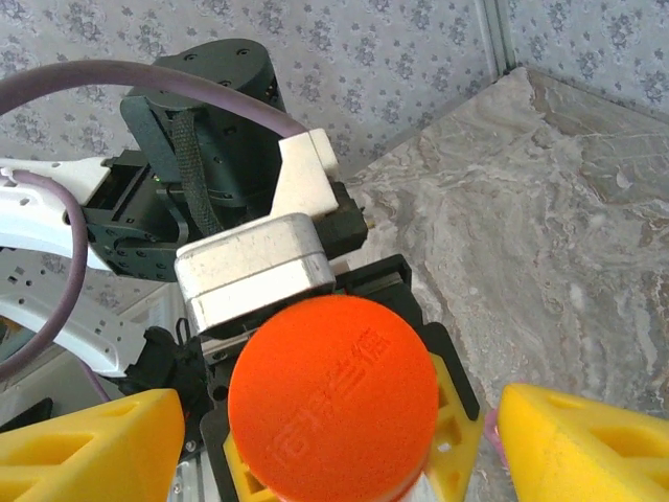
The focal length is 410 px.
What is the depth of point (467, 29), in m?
0.76
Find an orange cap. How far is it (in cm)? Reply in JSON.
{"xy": [332, 397], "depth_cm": 9.0}
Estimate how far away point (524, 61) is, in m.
0.77
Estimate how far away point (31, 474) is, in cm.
5.9
